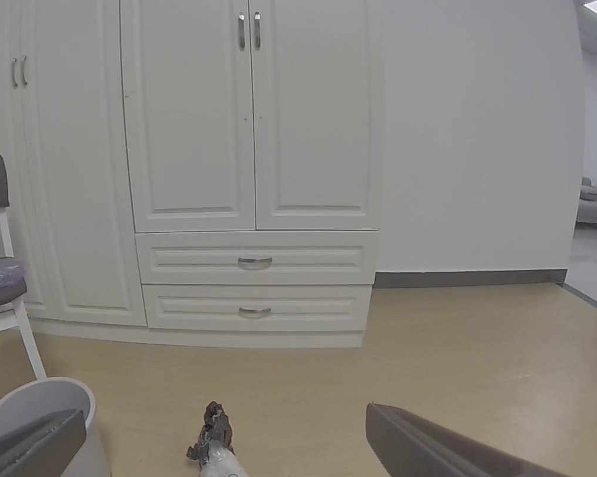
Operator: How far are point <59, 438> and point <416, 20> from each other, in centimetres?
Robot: 190.2 centimetres
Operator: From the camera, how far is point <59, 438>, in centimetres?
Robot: 5.3 centimetres
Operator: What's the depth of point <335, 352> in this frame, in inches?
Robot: 43.1 inches
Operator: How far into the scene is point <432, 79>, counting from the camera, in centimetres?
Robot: 146.9 centimetres
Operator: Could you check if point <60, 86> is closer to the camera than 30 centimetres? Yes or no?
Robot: no
